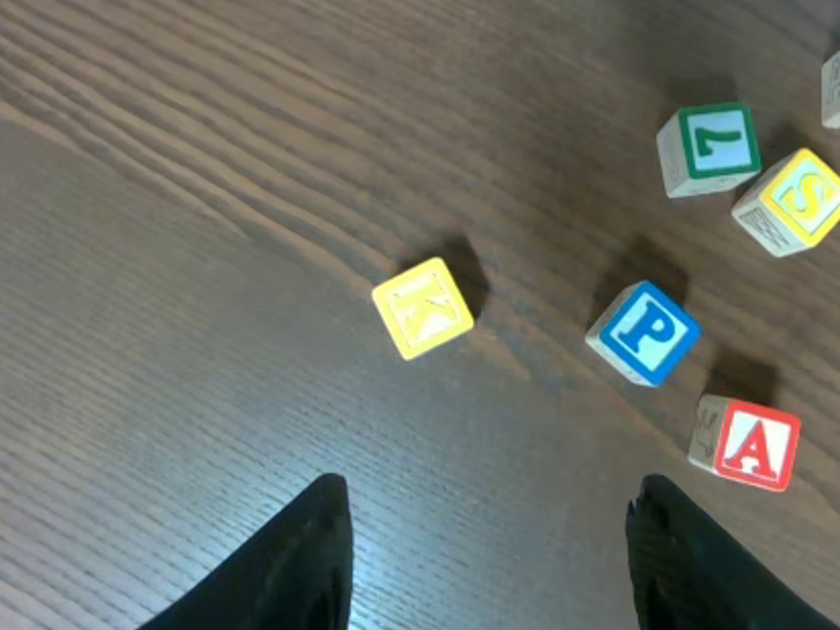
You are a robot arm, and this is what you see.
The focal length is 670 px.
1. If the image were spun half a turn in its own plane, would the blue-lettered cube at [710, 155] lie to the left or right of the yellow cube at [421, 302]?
left
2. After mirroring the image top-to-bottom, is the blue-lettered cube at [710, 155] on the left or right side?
right
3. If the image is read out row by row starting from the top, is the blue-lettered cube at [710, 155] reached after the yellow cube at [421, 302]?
no
